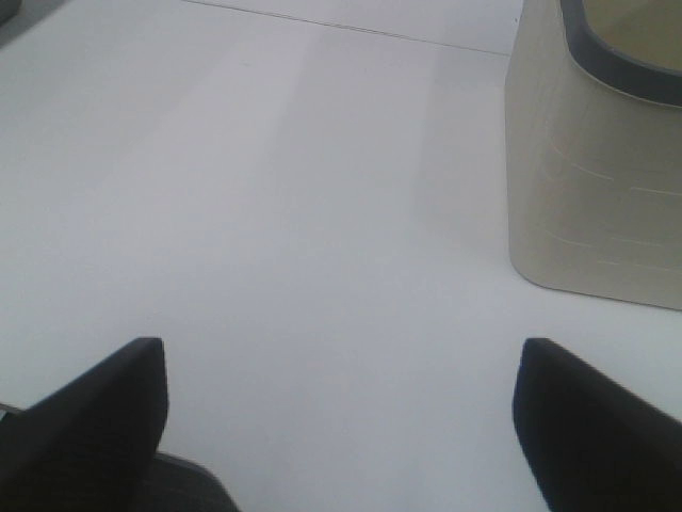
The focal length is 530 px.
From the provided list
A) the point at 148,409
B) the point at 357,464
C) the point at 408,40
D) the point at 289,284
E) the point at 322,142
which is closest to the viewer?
the point at 148,409

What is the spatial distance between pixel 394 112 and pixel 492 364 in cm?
30.9

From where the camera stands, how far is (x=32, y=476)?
7.0 centimetres

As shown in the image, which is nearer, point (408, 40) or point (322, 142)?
point (322, 142)

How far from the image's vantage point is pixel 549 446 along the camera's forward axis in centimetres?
10.5

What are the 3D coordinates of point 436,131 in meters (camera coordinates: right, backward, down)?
(0.102, -0.573, -0.114)

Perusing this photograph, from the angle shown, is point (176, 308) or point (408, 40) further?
point (408, 40)

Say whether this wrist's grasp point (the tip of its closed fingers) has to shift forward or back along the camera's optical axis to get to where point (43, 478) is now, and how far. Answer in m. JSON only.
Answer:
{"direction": "back", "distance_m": 0.048}

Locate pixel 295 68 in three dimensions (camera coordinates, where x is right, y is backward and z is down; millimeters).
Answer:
(-54, -638, -201)

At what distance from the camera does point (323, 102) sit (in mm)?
596

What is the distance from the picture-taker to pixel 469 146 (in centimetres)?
56.0

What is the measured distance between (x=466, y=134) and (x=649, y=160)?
0.845ft

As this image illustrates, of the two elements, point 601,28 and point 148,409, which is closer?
point 148,409

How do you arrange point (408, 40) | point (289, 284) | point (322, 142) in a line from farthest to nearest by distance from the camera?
1. point (408, 40)
2. point (322, 142)
3. point (289, 284)

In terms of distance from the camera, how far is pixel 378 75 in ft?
2.10

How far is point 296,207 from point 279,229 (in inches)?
1.24

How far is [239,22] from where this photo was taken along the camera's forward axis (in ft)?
2.30

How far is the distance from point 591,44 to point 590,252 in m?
0.16

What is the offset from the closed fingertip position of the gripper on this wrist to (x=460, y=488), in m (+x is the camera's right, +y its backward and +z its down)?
(0.075, -0.216, 0.125)

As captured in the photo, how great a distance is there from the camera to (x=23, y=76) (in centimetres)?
59.5

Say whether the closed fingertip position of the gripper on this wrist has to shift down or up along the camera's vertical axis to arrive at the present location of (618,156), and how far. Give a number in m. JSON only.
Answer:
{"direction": "up", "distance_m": 0.082}

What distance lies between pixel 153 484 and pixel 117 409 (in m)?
0.27

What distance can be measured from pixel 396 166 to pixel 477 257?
0.424ft

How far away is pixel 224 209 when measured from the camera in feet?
1.57

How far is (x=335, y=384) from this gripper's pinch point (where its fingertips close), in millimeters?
266

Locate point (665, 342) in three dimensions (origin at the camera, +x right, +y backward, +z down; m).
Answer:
(0.249, -0.414, 0.081)

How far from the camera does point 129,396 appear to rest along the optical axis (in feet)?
0.33
